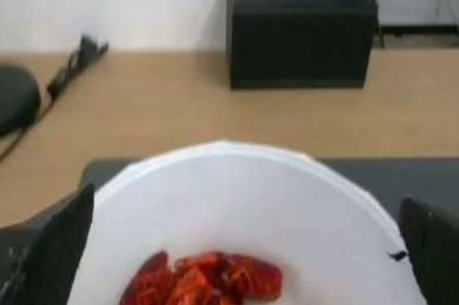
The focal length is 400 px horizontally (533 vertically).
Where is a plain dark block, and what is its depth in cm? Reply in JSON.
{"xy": [287, 39], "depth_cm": 55.2}
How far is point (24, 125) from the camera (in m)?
0.530
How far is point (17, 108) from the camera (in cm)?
52.0
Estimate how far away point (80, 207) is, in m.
0.119
